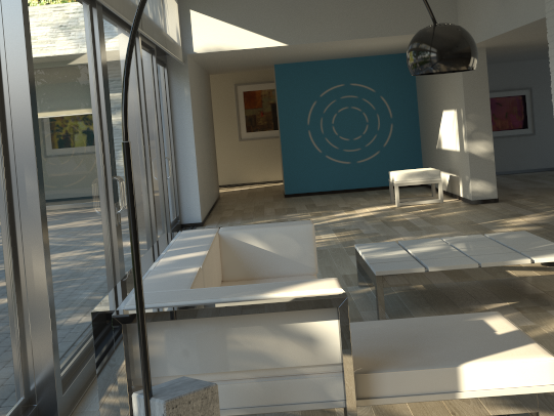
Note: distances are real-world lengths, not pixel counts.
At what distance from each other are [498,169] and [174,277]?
13243 millimetres

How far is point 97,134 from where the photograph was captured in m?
5.52

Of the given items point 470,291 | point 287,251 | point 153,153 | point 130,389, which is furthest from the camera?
point 153,153

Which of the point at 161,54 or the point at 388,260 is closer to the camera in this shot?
the point at 388,260

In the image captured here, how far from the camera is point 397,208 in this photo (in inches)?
467

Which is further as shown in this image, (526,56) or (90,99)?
(526,56)

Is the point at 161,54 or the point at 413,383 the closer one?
the point at 413,383

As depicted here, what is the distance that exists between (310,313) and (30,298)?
4.65 ft

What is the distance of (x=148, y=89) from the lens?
29.3ft

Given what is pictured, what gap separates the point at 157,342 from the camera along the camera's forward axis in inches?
121

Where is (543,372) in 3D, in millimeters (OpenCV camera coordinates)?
(882, 543, 3109)

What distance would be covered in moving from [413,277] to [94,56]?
236 cm

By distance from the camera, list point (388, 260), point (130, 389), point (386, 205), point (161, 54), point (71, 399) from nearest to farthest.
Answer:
point (130, 389) < point (71, 399) < point (388, 260) < point (161, 54) < point (386, 205)

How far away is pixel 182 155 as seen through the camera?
11.5 meters

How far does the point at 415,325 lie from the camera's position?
3.70 meters

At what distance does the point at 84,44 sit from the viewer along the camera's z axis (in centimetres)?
530

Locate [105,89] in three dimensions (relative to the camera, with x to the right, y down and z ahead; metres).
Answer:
(-1.08, -0.75, 5.68)

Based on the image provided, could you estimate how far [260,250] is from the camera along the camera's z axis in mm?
5056

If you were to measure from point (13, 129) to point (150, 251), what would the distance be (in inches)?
40.1

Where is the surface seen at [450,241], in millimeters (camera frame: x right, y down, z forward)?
(1200, 227, 6412)

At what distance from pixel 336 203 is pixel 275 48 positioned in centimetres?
268

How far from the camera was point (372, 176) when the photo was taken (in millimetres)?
14988

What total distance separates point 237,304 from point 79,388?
5.49 feet
